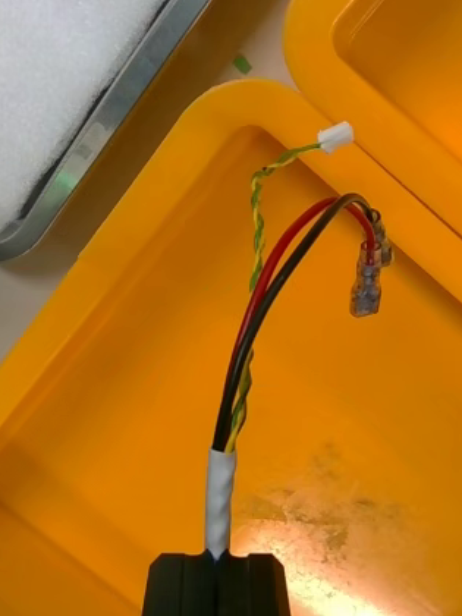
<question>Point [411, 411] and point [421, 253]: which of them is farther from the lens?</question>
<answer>Point [411, 411]</answer>
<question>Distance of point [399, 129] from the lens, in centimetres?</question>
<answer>17.6 cm</answer>
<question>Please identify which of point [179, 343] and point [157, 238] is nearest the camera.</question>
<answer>Point [157, 238]</answer>
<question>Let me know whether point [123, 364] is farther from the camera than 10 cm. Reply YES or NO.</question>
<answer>YES</answer>
